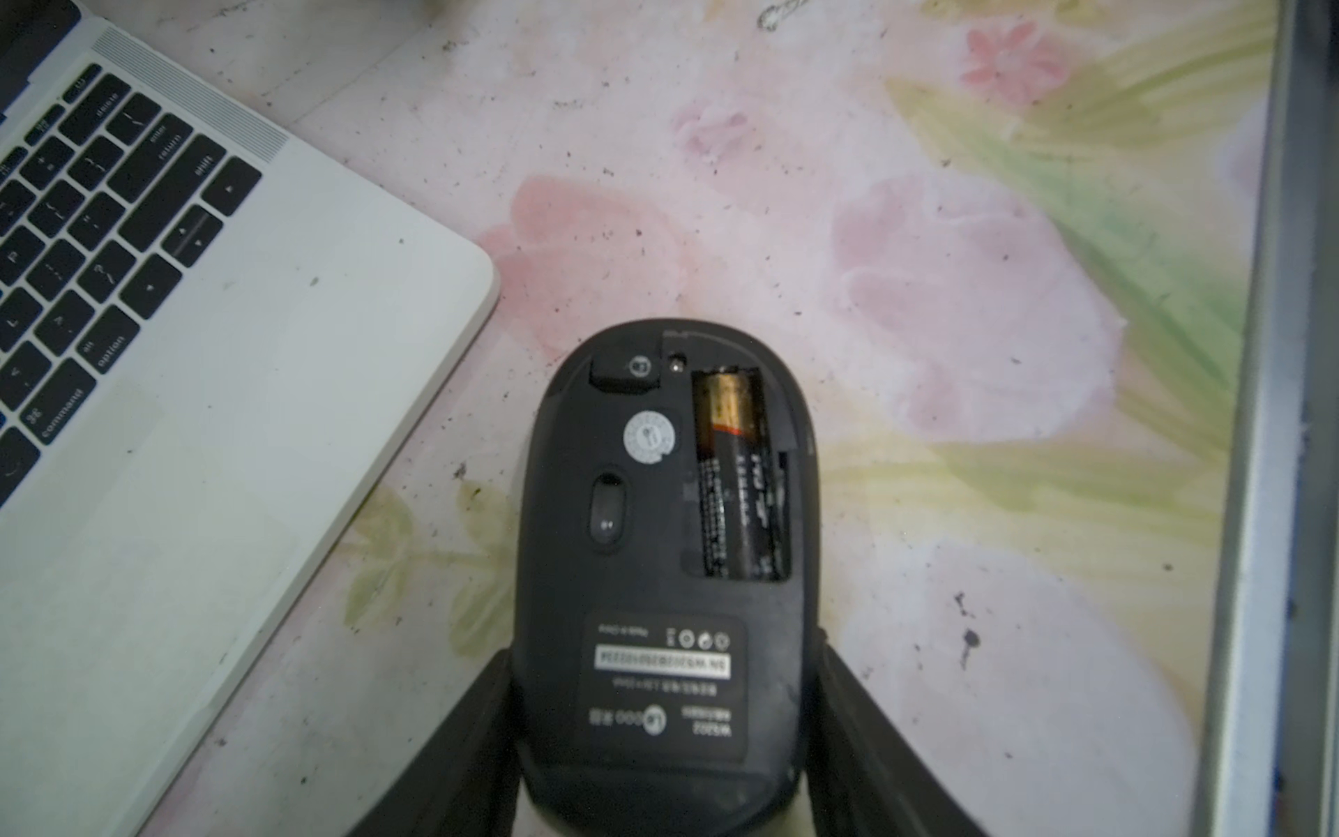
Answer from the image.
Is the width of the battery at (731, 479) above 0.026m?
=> no
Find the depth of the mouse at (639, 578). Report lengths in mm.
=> 84mm
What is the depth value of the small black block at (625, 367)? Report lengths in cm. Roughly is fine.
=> 10cm
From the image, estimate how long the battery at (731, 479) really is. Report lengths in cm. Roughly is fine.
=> 4cm
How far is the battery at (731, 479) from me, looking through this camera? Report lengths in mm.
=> 92mm
